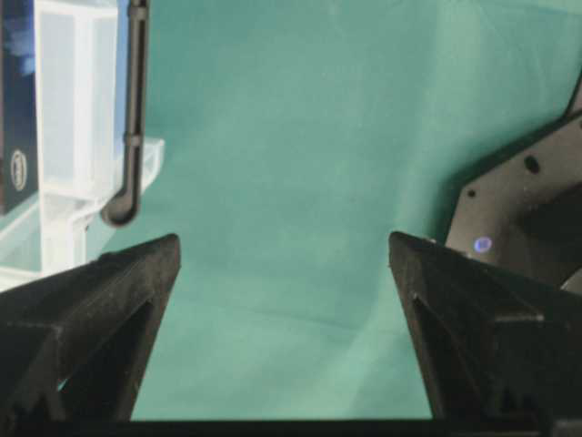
[request] The surface at 427,324 is it farther from camera than the surface at 356,97? True or false?
[reply] false
[request] Depth to the surface at 457,68, please. (Unit: centimeters) Number only.
[reply] 36.5
[request] Is the surface at 431,347 further back in the scene than the surface at 489,136? True or false?
[reply] false
[request] Camera-to-surface at 241,237 range in centimeters? Number only.
[reply] 41.9
